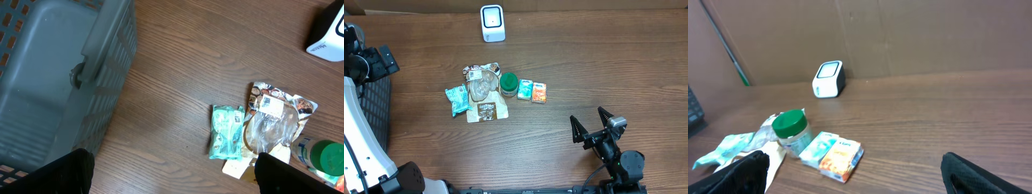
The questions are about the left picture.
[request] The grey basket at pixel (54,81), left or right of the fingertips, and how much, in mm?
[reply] Should be 255 mm to the left.
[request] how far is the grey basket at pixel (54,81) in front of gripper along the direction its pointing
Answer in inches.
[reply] Still 11.0 in.
